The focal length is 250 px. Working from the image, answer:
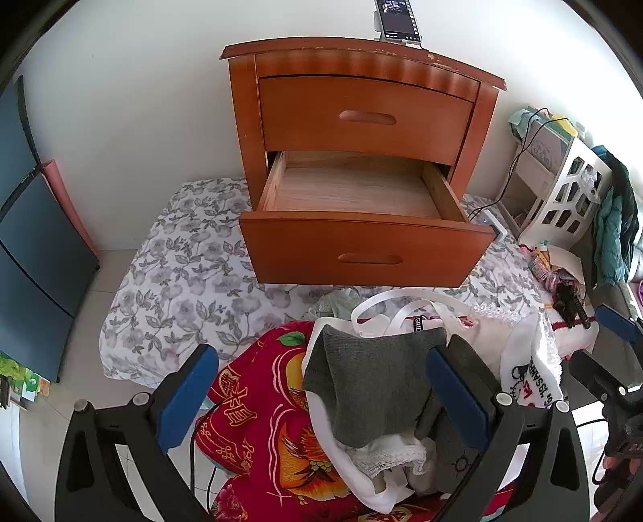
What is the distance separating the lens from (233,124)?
2.272ft

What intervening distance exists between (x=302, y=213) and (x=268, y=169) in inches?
8.40

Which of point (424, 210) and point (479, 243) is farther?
point (424, 210)

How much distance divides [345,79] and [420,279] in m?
0.367

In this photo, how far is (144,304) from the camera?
20.60 inches

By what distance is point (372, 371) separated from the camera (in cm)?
15.2

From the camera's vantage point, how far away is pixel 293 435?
0.668ft

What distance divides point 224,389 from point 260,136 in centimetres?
47.1

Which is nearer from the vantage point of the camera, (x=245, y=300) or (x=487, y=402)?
(x=487, y=402)

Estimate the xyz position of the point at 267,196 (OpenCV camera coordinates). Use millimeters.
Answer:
(-91, -133, 397)

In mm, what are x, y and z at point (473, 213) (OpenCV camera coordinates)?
(551, -226, 754)

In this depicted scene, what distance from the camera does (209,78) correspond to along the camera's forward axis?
0.545 m

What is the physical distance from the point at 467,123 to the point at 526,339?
40.3 cm

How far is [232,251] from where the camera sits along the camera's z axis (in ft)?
2.062

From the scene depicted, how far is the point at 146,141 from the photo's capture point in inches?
27.32

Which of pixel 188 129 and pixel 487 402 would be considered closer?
pixel 487 402

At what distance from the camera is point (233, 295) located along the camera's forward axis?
1.801ft
